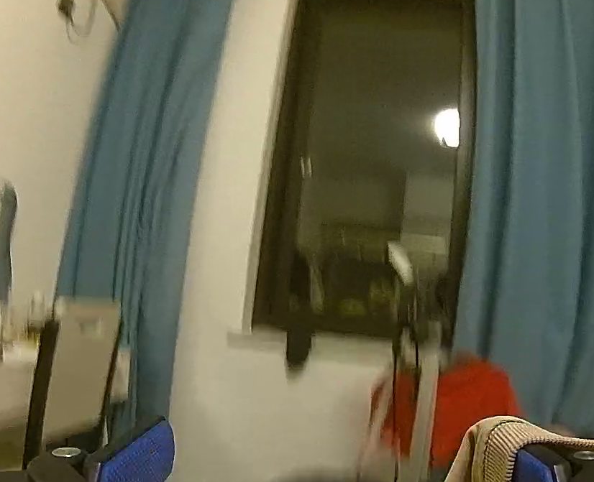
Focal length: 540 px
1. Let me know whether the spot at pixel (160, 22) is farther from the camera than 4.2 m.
Nope.
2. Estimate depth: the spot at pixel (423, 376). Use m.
1.16 m.
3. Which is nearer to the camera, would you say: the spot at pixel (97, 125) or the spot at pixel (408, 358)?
The spot at pixel (408, 358).
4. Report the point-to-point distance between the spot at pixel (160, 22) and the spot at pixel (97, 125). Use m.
0.48 m.
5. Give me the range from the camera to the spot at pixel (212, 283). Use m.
1.91 m.
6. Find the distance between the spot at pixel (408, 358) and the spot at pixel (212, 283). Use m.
0.89 m.
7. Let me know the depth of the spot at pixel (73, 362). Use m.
1.25 m.
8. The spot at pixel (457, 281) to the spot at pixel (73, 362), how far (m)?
1.20 m.
